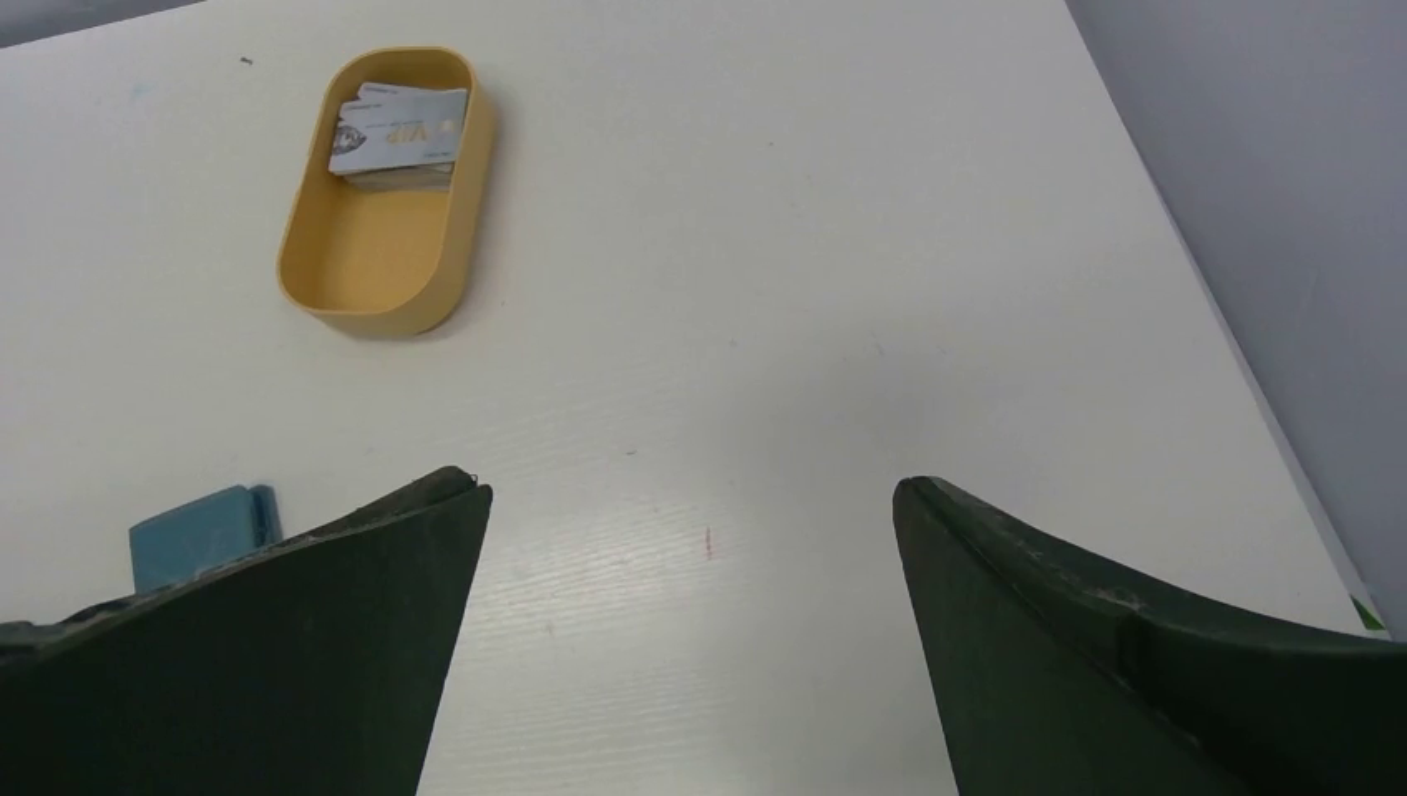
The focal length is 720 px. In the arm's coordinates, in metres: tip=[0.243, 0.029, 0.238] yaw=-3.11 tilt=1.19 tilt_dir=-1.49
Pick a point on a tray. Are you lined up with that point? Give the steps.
Tray: pixel (375, 314)
Going straight down, the gripper lands at: (739, 571)
Gap right in the image ≈ -0.203 m
Gap up in the image ≈ 0.137 m
Image right, in the arm's axes = (cos(yaw), sin(yaw)) = (cos(-3.11), sin(-3.11)) = (-1.000, -0.032)
Image up, in the arm's axes = (-sin(yaw), cos(yaw)) = (0.032, -1.000)
Move = gap right · image right + gap up · image up = -0.203 · (-1.000, -0.032) + 0.137 · (0.032, -1.000) = (0.207, -0.131) m
Goal = tip + move = (0.243, 0.029) + (0.207, -0.131) = (0.450, -0.102) m
Distance to move = √(0.207² + (-0.131)²) = 0.245 m
Lined up (within 0.02 m)? 0.245 ≥ 0.02, so no
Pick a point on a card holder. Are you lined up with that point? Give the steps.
Card holder: pixel (199, 536)
Going straight down, the gripper lands at: (739, 571)
Gap right in the image ≈ -0.297 m
Gap up in the image ≈ 0.015 m
Image right, in the arm's axes = (cos(yaw), sin(yaw)) = (cos(-3.11), sin(-3.11)) = (-1.000, -0.032)
Image up, in the arm's axes = (-sin(yaw), cos(yaw)) = (0.032, -1.000)
Move = gap right · image right + gap up · image up = -0.297 · (-1.000, -0.032) + 0.015 · (0.032, -1.000) = (0.297, -0.005) m
Goal = tip + move = (0.243, 0.029) + (0.297, -0.005) = (0.540, 0.024) m
Distance to move = √(0.297² + (-0.005)²) = 0.297 m
Lined up (within 0.02 m)? 0.297 ≥ 0.02, so no
